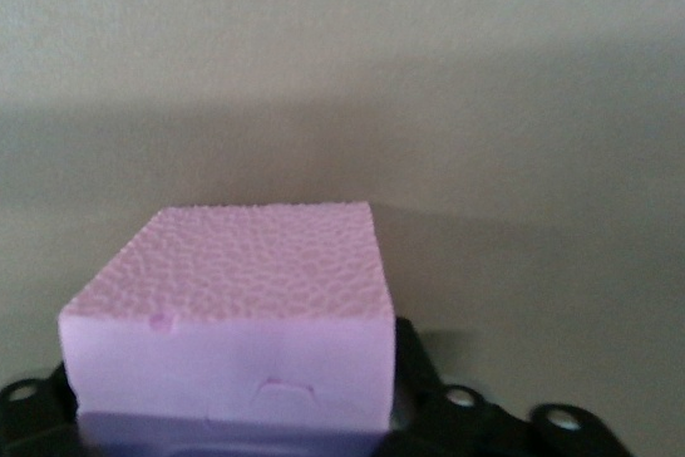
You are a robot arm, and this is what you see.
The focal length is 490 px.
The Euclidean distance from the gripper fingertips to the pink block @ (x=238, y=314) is 85 millimeters.
